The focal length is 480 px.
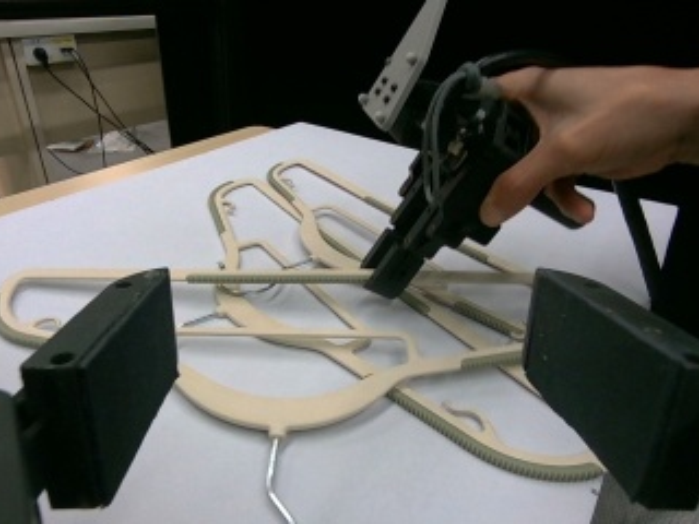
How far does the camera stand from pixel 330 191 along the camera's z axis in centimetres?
51.2

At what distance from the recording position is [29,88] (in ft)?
4.829

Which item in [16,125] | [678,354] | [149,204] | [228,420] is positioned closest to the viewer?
[678,354]

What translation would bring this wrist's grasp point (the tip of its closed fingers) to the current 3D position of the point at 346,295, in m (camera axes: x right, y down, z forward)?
(-0.004, 0.017, 0.233)

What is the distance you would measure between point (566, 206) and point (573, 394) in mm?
235

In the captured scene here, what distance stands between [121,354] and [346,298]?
0.274 metres

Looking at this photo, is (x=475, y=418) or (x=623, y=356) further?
(x=475, y=418)

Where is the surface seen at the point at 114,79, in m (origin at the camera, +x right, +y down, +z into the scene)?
(-0.876, -0.681, 1.695)

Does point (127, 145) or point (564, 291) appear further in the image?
point (127, 145)

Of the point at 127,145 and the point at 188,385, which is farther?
the point at 127,145

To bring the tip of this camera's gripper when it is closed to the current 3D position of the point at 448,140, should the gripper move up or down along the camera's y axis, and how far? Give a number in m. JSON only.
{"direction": "up", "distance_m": 0.076}

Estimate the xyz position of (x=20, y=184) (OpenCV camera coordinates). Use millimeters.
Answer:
(-1227, -290, 1667)

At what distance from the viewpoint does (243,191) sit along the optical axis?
1.632ft

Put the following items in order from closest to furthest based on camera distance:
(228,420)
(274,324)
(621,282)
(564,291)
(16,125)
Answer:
(564,291) < (228,420) < (274,324) < (621,282) < (16,125)

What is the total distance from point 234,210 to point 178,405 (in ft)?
0.807

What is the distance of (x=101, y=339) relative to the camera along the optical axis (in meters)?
0.069

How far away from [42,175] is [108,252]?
5.061ft

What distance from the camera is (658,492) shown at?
0.243 feet

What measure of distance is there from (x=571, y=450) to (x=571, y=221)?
141 millimetres

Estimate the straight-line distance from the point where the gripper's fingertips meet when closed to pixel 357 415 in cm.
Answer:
15.8

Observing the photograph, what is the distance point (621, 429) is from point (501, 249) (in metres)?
0.359

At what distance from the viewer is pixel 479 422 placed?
0.258 metres

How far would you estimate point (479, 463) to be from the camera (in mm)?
235

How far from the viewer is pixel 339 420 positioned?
0.249 meters

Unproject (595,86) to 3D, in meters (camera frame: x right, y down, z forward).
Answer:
(0.134, -0.097, 0.271)

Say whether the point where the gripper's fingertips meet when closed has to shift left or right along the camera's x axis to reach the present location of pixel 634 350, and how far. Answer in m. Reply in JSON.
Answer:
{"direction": "right", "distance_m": 0.043}

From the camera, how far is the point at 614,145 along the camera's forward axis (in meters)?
0.263
